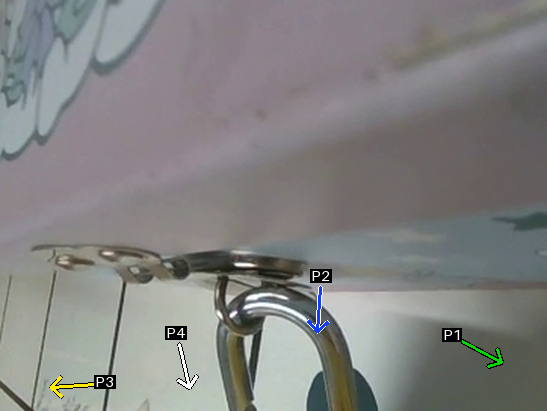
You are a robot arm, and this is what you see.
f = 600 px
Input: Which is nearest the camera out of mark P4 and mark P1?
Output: Mark P1
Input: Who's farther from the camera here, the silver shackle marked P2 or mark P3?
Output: Mark P3
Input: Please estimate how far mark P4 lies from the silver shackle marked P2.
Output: About 0.104 m
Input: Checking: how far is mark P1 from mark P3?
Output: About 0.252 m
